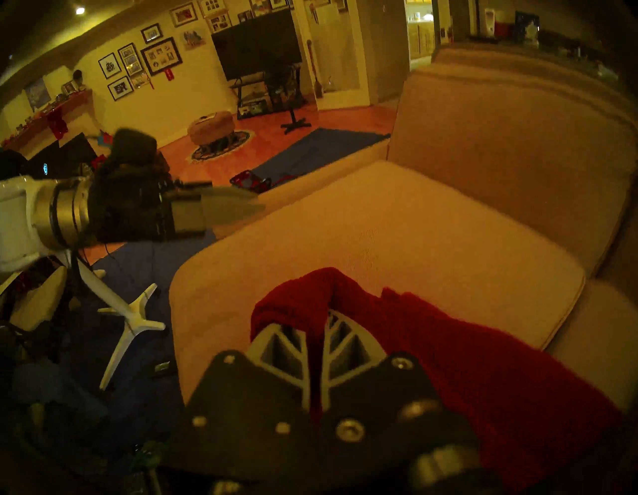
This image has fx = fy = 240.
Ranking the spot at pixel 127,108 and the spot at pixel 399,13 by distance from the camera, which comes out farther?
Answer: the spot at pixel 127,108
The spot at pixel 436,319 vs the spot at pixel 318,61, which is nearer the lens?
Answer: the spot at pixel 436,319
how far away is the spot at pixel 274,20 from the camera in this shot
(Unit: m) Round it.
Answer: 3.1 m
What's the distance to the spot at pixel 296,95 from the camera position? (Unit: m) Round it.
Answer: 3.7 m
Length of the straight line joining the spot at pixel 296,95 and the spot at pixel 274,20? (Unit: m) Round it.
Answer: 1.2 m
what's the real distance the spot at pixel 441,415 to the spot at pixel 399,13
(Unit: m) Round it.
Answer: 4.0 m
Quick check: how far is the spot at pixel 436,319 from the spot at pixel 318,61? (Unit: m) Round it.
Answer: 3.9 m
